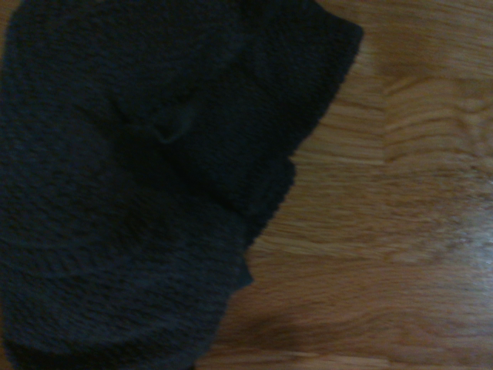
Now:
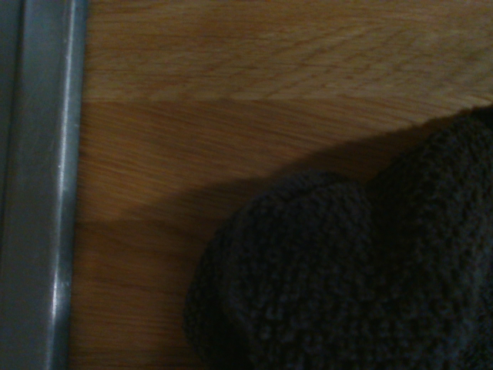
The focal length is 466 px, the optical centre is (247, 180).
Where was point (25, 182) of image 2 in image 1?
out of view
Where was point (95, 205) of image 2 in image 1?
out of view
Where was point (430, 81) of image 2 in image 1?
out of view
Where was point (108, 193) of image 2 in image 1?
out of view
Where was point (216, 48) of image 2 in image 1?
out of view
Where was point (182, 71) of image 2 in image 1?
out of view
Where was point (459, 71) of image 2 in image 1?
out of view
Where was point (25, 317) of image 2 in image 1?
out of view
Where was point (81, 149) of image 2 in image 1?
out of view
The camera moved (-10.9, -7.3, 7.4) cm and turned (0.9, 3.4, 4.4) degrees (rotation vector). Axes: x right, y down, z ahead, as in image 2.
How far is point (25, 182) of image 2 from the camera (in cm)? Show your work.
In image 1: out of view, so can't triangulate
Depth by eye ≈ 17.7 cm
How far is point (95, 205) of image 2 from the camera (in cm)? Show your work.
In image 1: out of view, so can't triangulate
Depth by eye ≈ 18.2 cm
